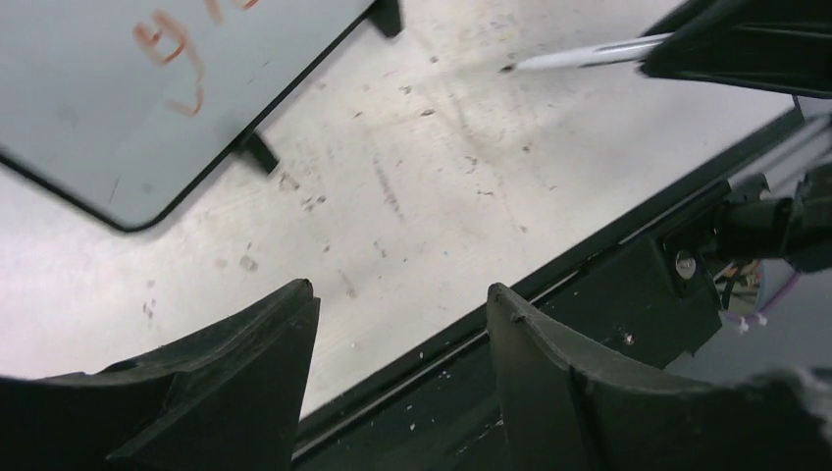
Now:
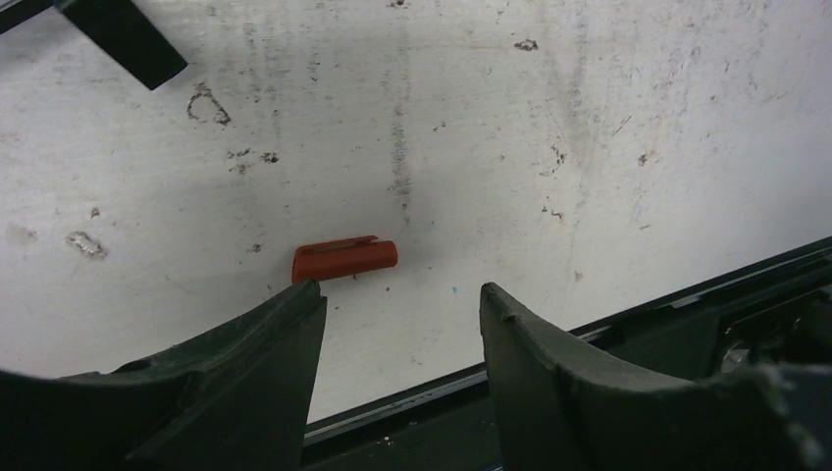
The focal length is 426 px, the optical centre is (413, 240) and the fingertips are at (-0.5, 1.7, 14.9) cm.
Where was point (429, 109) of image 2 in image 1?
[390, 156]
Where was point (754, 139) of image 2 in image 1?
[594, 120]
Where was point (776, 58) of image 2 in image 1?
[577, 75]
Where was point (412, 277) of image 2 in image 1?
[416, 249]
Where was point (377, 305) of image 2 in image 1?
[402, 271]
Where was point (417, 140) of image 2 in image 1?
[390, 173]
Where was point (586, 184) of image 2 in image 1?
[498, 172]
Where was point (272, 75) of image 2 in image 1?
[312, 160]
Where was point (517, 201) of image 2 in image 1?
[460, 191]
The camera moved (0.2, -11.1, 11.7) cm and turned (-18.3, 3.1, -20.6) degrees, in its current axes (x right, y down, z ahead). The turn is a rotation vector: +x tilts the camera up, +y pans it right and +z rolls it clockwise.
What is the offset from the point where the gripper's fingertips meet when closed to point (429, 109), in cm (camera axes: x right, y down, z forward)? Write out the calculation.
In image 1: (390, 156)
Lens distortion: small
With the camera's turn undone = (390, 156) rotated by (18.3, -3.1, 20.6) degrees = (424, -6)
Shift in y = -6 - 109 = -115 px
Pixels from centre = -6 - 240 = -246 px
Depth = (focal length · move down - pixels from centre · move ahead) / shift = (426 · (-11.1) - (-246) · 11.7) / (-115) = (-4728.6 - (-2878.2)) / (-115) = -1850.4 / (-115) = 16.1 cm
Right of the camera = (x - centre x) · depth / focal length = (429 - 413) · 16.1 / 426 = 0.6 cm
Down from the camera = (y - centre y) · depth / focal length = (109 - 240) · 16.1 / 426 = -5.0 cm
Offset = (right, down, depth) - fingertips = (0.6, -5.0, 16.1) - (-0.5, 1.7, 14.9) = (1.1, -6.7, 1.2) cm
If I closed now, would that point be between the fingertips? no
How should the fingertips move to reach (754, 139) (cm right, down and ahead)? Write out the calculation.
In image 1: (594, 120)
Lens distortion: small
With the camera's turn undone = (594, 120) rotated by (18.3, -3.1, 20.6) degrees = (648, 42)
Shift in x = 648 - 754 = -106 px
Pixels from centre = 648 - 413 = 235 px
Depth = (focal length · move right - pixels from centre · move ahead) / shift = (426 · 0.2 - 235 · 11.7) / (-106) = (85.2 - 2749.5) / (-106) = -2664.3 / (-106) = 25.1 cm
Right of the camera ≈ 20.4 cm
Down from the camera ≈ -6.0 cm
Offset = (right, down, depth) - fingertips = (20.4, -6.0, 25.1) - (-0.5, 1.7, 14.9) = (20.9, -7.7, 10.2) cm
If I closed now, would that point be between the fingertips? no
